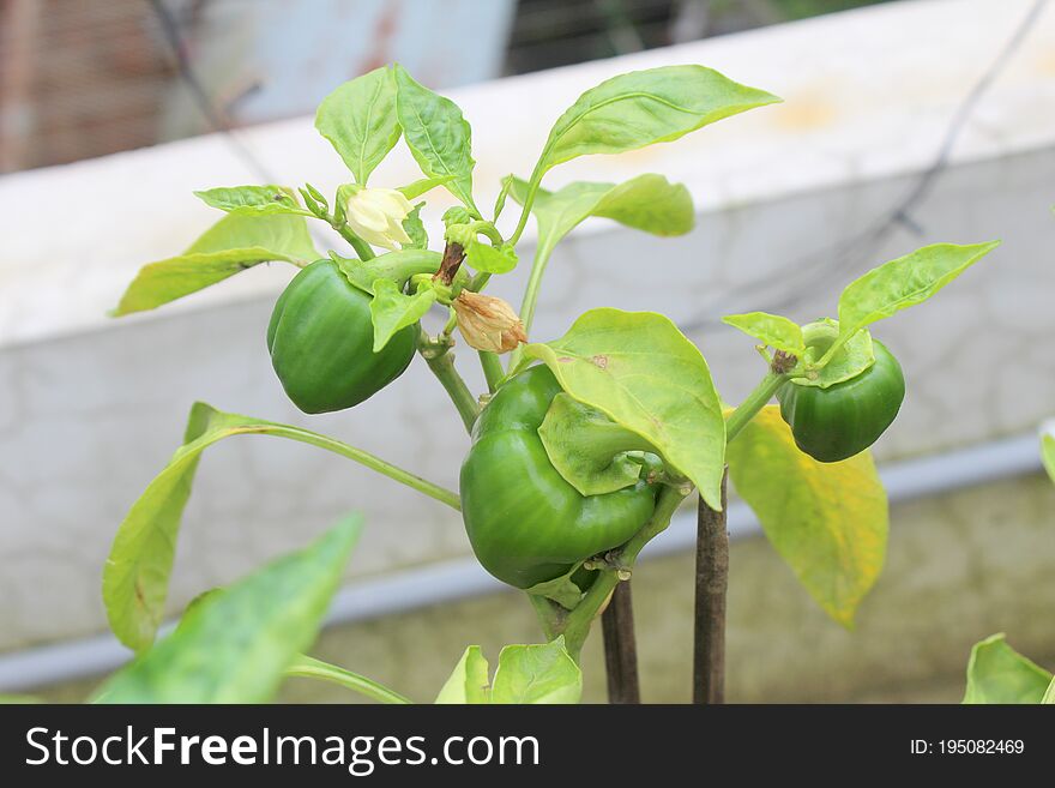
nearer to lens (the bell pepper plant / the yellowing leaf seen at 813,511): the bell pepper plant
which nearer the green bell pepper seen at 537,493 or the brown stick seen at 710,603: the green bell pepper
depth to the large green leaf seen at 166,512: 0.658 m
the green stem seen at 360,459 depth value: 0.623 m
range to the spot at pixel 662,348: 0.556 m
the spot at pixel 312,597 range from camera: 0.405 m
